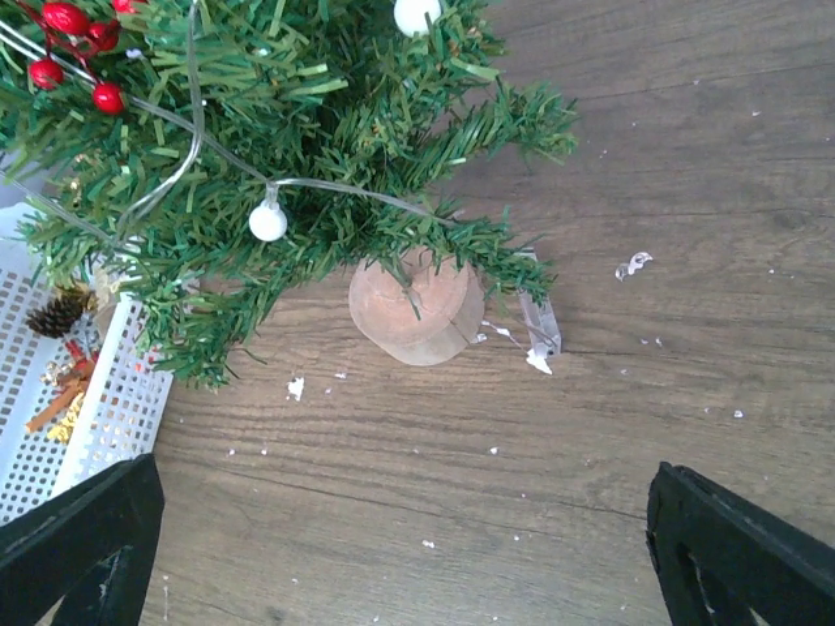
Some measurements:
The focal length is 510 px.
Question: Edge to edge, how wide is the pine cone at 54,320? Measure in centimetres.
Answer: About 3.7cm

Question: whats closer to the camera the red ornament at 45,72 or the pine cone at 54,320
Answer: The red ornament

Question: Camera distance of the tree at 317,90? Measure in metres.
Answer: About 0.153m

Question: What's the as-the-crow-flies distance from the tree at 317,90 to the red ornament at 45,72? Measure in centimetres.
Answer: About 8.2cm

